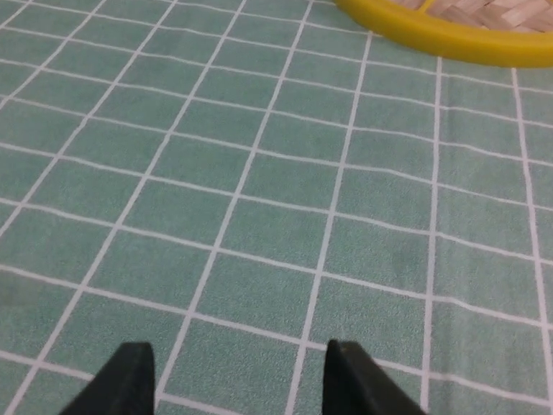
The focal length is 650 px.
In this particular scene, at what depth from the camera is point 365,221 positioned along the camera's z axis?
31.9 cm

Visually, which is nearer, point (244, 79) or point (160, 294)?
point (160, 294)

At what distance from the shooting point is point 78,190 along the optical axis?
309 mm

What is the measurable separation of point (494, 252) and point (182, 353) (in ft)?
0.517

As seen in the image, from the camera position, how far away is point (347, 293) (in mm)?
283

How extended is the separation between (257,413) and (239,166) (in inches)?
5.67

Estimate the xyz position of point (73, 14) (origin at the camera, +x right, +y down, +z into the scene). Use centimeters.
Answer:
(-14.0, -13.3, 44.1)

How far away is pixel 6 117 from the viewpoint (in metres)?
0.346

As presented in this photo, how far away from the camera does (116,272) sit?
273 mm

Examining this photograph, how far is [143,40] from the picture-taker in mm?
426

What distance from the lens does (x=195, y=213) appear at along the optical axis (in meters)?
0.308

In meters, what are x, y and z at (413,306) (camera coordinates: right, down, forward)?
(0.058, 0.042, 0.283)

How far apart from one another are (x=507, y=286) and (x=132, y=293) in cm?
16.5

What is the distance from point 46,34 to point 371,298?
0.279 meters

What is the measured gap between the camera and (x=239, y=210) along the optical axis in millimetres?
313

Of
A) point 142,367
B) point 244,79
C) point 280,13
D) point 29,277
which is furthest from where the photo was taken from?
point 280,13

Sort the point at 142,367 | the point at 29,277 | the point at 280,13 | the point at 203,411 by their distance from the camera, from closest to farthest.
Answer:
1. the point at 142,367
2. the point at 203,411
3. the point at 29,277
4. the point at 280,13

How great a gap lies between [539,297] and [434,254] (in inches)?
1.85

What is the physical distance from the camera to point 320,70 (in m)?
0.423

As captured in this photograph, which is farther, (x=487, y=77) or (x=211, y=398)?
(x=487, y=77)

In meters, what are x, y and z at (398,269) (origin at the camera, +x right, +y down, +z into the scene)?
(0.055, 0.028, 0.298)

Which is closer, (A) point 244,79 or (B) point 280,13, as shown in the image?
(A) point 244,79

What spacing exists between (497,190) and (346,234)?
0.312ft
